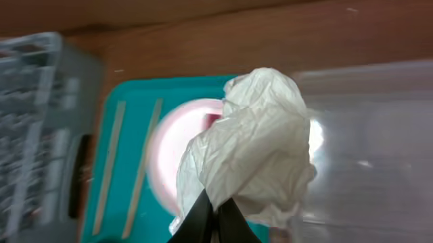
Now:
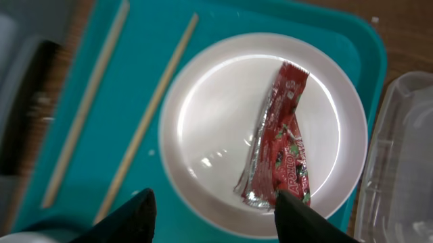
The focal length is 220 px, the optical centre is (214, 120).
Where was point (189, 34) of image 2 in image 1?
[158, 109]
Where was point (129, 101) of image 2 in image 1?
[132, 158]
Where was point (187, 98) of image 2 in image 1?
[161, 148]
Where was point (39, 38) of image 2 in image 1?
[80, 134]
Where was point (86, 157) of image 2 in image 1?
[114, 198]
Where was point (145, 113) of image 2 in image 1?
[141, 163]
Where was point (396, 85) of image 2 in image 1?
hidden
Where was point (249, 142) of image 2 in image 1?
[201, 165]
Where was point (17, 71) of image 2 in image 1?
[70, 156]
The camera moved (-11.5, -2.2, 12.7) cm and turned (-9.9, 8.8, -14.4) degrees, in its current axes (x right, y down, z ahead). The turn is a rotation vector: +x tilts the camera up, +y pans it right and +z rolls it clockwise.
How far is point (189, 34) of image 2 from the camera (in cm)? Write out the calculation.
In image 1: (158, 109)
Lens distortion: small
Without the rotation = (158, 109) rotated by (9.9, -8.8, 14.4) degrees = (128, 49)
Disparity in x = 128 - 189 = -61 px
Pixels from centre = 128 - 214 = -86 px
Depth = (focal length * move right - pixels from centre * move ahead) / disparity = (220 * (-11.5) - (-86) * 12.7) / (-61) = (-2530 - (-1092.2)) / (-61) = -1437.8 / (-61) = 23.6 cm
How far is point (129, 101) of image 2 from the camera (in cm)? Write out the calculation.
In image 1: (132, 158)
Lens distortion: small
Without the rotation = (132, 158) rotated by (9.9, -8.8, 14.4) degrees = (89, 94)
Disparity in x = 89 - 129 = -40 px
Pixels from centre = 89 - 214 = -125 px
Depth = (focal length * move right - pixels from centre * move ahead) / disparity = (220 * (-11.5) - (-125) * 12.7) / (-40) = (-2530 - (-1587.5)) / (-40) = -942.5 / (-40) = 23.6 cm
